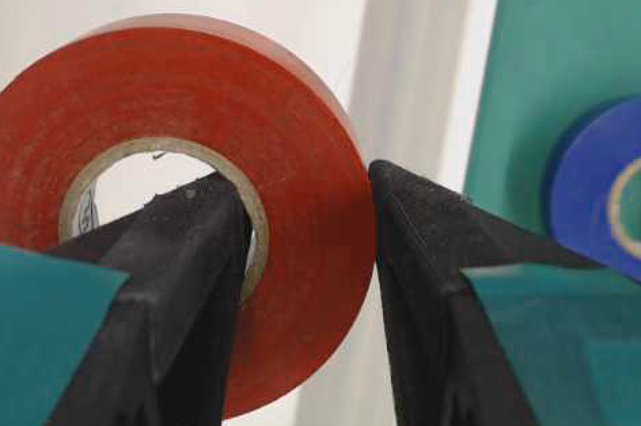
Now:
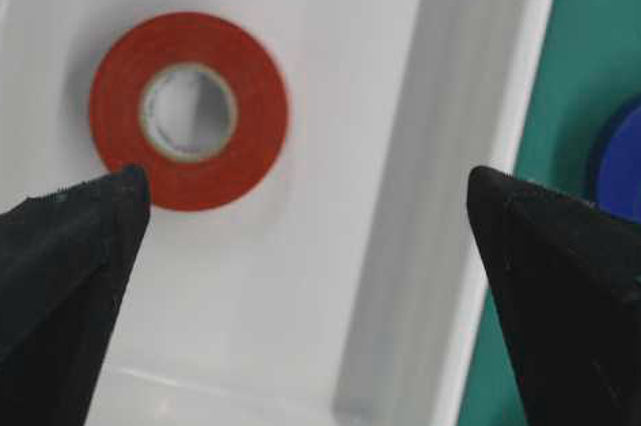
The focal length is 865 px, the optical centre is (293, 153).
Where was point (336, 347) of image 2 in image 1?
hidden
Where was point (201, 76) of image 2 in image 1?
hidden
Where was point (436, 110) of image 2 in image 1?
[383, 131]
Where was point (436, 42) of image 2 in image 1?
[381, 61]
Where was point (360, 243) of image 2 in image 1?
hidden
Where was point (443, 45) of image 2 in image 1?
[388, 63]
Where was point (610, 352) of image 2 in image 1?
on the gripper
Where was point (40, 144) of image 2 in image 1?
out of view
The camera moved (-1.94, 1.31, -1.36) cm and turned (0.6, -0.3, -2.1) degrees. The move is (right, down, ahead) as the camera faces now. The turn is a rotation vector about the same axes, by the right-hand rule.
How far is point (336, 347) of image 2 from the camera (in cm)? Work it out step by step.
Same point in image 1: hidden, so can't triangulate
Estimated depth ≈ 34.0 cm
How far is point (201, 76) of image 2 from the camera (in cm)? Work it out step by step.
Same point in image 1: hidden, so can't triangulate
Estimated depth ≈ 33.0 cm
